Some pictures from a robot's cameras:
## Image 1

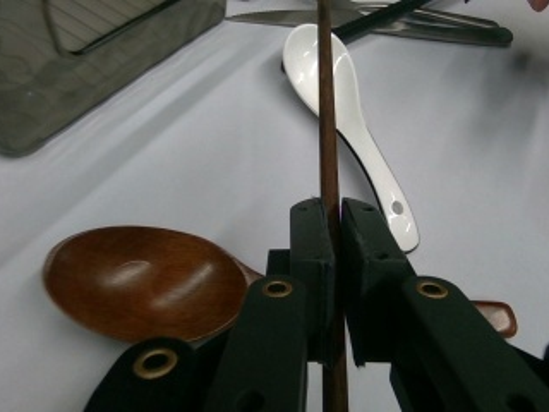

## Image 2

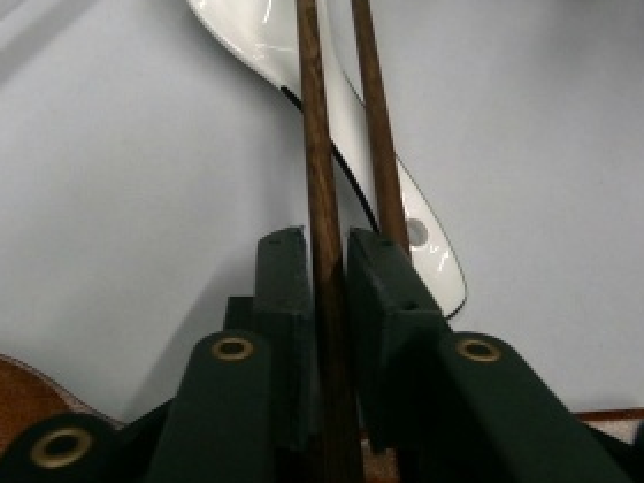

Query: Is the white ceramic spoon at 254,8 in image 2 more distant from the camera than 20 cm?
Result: no
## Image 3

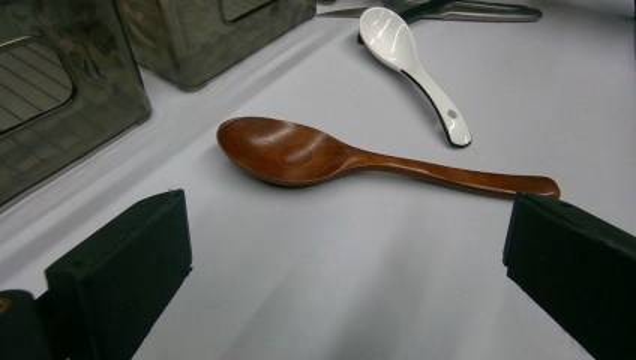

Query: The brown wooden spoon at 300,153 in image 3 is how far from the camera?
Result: 16.8 cm
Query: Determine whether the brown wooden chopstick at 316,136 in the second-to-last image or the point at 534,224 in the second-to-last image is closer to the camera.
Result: the brown wooden chopstick at 316,136 in the second-to-last image
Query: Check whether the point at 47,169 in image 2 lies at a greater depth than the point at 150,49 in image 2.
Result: no
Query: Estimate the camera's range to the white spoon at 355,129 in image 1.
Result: 18.7 cm
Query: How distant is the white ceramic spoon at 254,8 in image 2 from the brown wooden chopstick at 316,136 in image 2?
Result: 6.1 cm
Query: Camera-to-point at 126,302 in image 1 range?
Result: 12.5 cm
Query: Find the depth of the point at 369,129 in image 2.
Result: 10.8 cm
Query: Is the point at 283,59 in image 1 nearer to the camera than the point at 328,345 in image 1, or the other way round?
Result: the point at 328,345 in image 1
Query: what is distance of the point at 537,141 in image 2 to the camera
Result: 15.1 cm
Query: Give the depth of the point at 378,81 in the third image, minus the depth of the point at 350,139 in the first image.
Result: 5.0 cm
